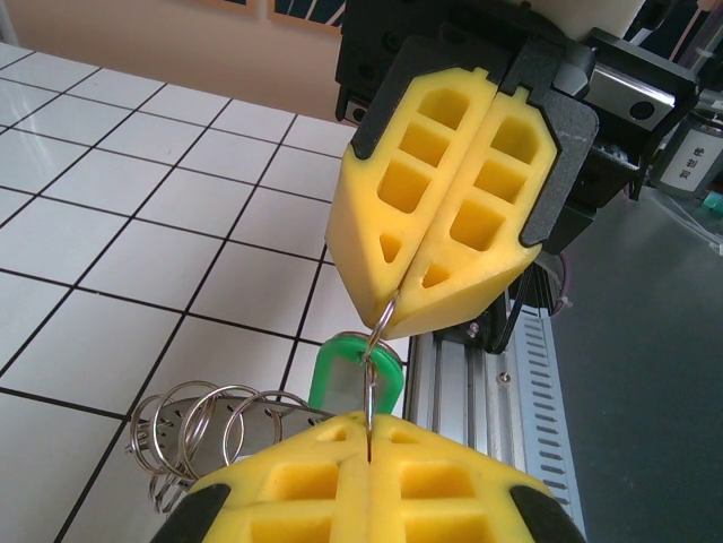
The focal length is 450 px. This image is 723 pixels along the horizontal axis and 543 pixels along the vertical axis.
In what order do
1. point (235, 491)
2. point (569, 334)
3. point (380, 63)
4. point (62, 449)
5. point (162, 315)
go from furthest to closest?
point (569, 334) > point (162, 315) > point (62, 449) > point (380, 63) > point (235, 491)

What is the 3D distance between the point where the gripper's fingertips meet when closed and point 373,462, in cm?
2.3

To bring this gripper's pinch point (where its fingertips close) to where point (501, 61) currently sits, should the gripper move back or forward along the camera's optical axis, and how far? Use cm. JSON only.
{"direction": "forward", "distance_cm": 2.3}

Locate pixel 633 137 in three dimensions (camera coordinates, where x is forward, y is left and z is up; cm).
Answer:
(13.6, -8.4, 4.2)

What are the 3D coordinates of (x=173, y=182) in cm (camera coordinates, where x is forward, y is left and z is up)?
(50.5, 21.1, 10.3)

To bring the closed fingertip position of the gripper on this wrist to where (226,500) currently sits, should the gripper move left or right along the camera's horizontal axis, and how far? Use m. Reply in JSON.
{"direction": "left", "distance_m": 0.020}

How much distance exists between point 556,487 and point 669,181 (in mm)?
544

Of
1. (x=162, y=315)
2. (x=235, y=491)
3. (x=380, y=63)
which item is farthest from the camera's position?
(x=162, y=315)

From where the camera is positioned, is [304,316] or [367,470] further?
[304,316]

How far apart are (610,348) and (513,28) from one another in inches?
16.25

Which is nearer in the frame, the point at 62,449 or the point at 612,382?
the point at 62,449

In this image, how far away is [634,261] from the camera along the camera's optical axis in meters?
0.551

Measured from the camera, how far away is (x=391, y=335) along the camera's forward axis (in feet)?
0.345

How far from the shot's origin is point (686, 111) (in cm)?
12.6

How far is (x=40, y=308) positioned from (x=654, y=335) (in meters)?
0.585

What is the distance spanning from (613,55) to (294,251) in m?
0.367

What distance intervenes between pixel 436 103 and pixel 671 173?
711 mm

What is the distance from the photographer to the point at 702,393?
424 mm

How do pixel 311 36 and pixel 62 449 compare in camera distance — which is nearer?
pixel 62 449

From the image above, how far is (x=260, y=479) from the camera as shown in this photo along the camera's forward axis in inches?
2.62

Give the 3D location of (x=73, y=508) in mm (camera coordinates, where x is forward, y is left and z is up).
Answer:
(274, 177, -145)

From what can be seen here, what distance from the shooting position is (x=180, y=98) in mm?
636

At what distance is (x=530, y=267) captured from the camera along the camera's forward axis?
49.7 cm

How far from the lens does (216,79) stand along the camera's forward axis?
70.8cm

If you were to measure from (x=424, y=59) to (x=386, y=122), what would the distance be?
21 millimetres

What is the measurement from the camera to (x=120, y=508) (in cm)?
27.8

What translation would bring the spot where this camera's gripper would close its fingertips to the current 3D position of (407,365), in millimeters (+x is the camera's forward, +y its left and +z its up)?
(296, -40, -46)
